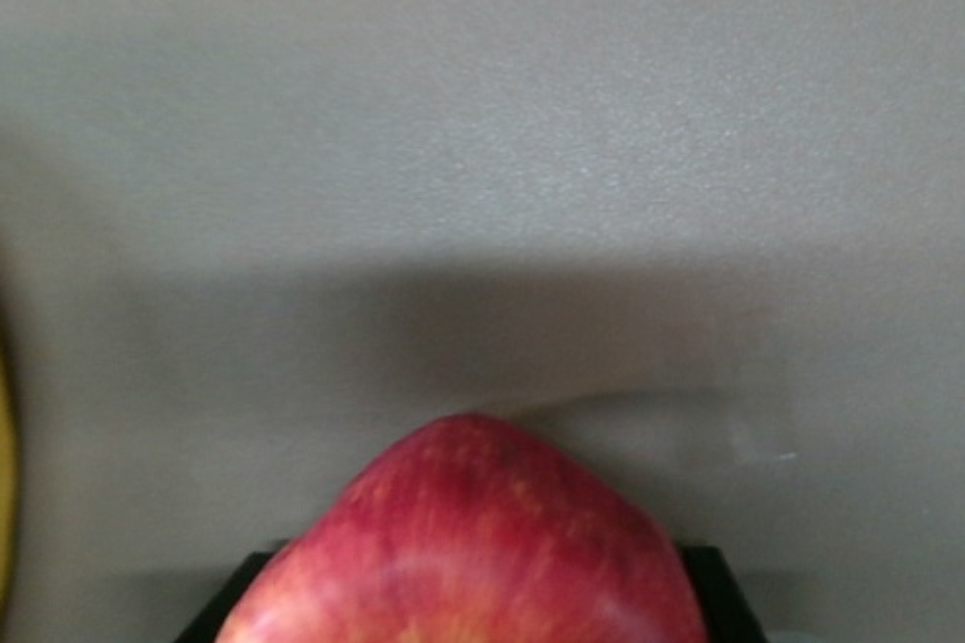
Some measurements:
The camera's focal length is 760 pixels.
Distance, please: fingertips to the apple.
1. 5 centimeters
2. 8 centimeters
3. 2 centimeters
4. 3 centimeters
2.

